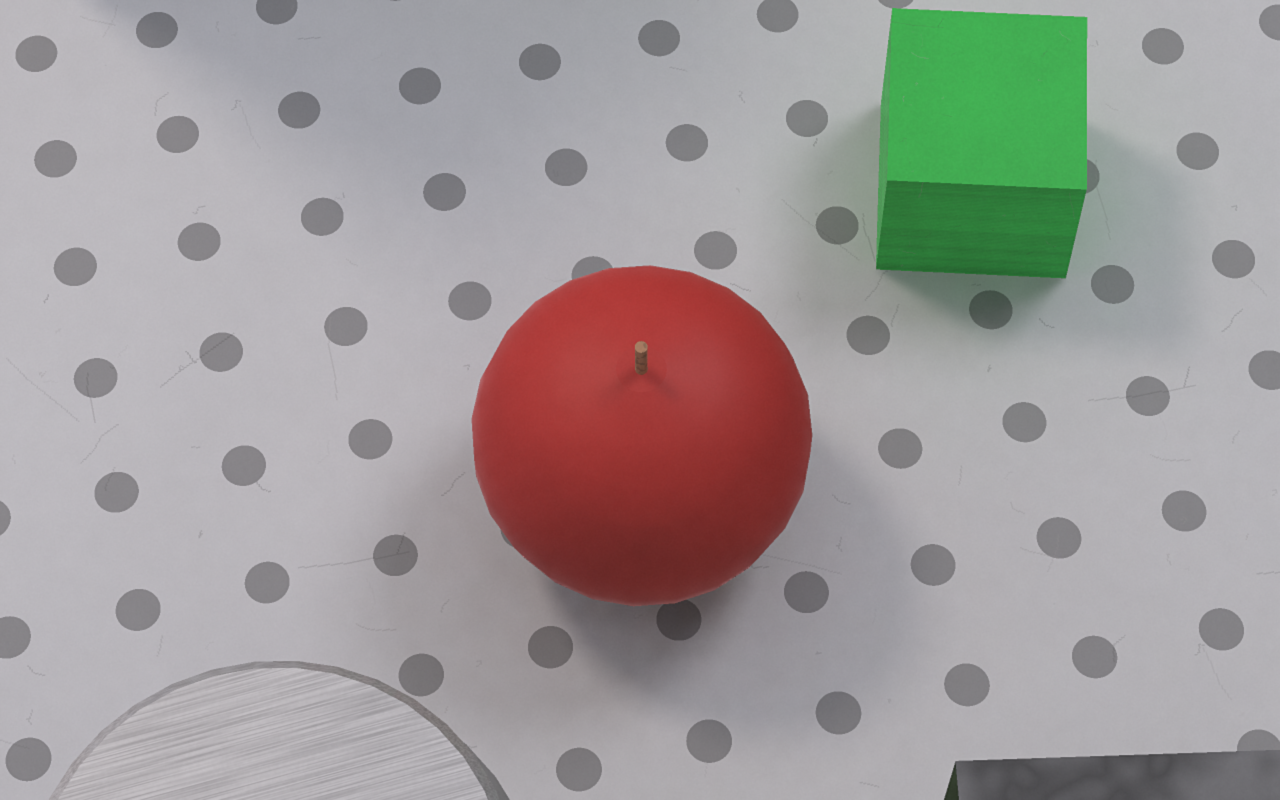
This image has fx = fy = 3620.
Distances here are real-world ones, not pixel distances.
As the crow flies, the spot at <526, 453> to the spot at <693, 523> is 3.6 centimetres.
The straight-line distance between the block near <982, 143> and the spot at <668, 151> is 8.1 centimetres.
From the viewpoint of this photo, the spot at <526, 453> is 71.8 centimetres away.
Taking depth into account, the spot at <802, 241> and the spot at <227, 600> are 14.9 centimetres apart.
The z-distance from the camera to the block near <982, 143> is 76.0 centimetres.
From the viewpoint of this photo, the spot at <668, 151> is 80.7 centimetres away.
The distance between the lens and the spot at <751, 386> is 71.9 centimetres.
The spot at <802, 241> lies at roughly 79.8 centimetres from the camera.
